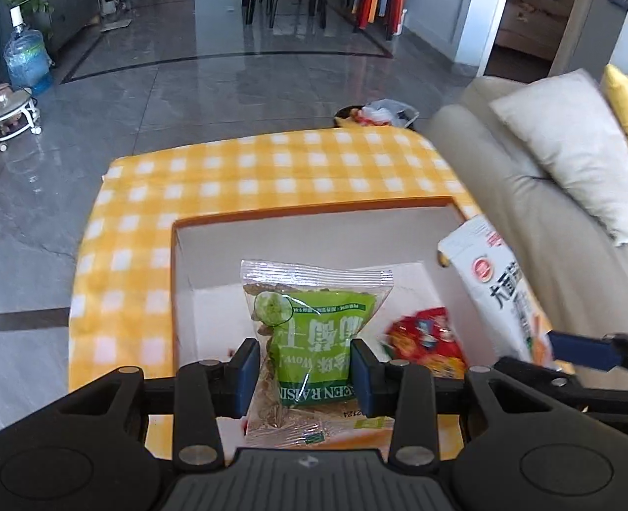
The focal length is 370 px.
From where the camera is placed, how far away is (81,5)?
201.0 centimetres

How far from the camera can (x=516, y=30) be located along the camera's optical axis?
247.1 centimetres

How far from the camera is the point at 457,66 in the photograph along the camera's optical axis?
6.682 ft

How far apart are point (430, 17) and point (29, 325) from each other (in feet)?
9.117

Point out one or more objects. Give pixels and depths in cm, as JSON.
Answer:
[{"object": "white pillow", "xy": [568, 147], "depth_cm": 58.2}, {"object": "orange box", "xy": [306, 214], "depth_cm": 35.4}, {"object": "green raisin packet", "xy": [314, 345], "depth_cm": 14.2}, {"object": "yellow checked cloth", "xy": [257, 177], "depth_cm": 54.3}, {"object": "red packet", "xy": [430, 343], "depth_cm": 36.5}]

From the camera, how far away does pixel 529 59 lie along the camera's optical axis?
8.811 feet

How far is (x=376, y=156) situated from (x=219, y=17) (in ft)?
8.896

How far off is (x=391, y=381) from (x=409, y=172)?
21.06 inches

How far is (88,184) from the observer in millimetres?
1095

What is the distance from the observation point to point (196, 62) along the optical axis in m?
1.816

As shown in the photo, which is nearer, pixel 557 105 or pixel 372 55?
pixel 557 105

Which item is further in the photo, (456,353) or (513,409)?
(456,353)

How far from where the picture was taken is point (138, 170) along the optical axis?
0.533 meters

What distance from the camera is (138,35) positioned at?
2.177 m

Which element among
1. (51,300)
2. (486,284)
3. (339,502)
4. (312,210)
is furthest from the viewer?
(51,300)

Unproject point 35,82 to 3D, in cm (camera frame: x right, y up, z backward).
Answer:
(-159.5, 100.4, -150.0)

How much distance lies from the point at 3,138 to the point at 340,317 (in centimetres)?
186.1

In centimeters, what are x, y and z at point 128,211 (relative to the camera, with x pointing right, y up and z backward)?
(-26.3, 6.4, -47.6)
